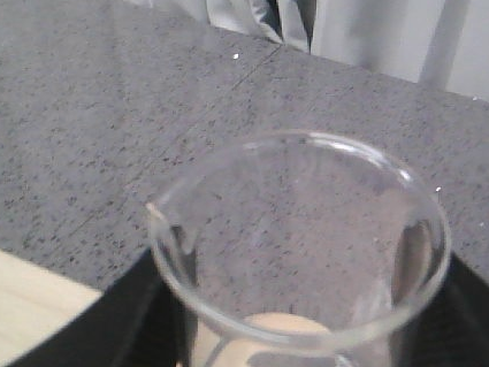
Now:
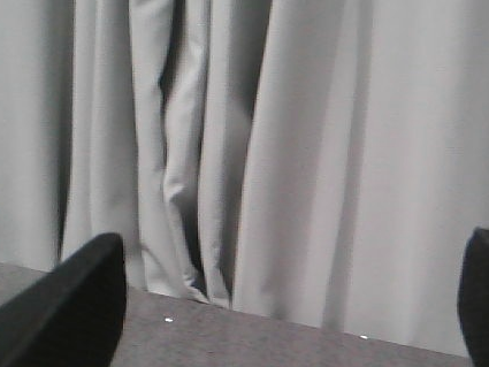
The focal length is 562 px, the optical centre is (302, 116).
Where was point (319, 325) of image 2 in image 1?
[418, 80]
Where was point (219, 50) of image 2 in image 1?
out of view
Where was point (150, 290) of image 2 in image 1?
[213, 23]
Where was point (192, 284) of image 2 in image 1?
[264, 19]
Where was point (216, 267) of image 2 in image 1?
[293, 0]
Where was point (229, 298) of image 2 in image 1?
[308, 40]
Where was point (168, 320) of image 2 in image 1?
[235, 57]
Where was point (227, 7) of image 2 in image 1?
out of view
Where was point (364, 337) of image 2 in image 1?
[475, 99]
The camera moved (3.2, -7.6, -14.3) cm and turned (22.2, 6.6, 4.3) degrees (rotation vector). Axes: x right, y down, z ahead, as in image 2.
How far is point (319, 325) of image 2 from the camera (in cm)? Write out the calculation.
Match in image 1: (418, 80)
Lens distortion: small
Without the rotation = (418, 80) rotated by (-22.2, -6.6, -4.3) degrees = (360, 296)
Disparity in x = 360 - 319 = 41 px
Pixels from centre = 360 - 302 = 58 px
Depth = (focal length * move right - pixels from centre * move ahead) / disparity = (562 * 3.2 - 58 * (-14.3)) / 41 = (1798.4 - (-829.4)) / 41 = 2627.8 / 41 = 64.1 cm
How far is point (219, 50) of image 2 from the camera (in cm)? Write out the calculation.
Match in image 1: out of view, so can't triangulate
Depth by eye ~ 60.4 cm
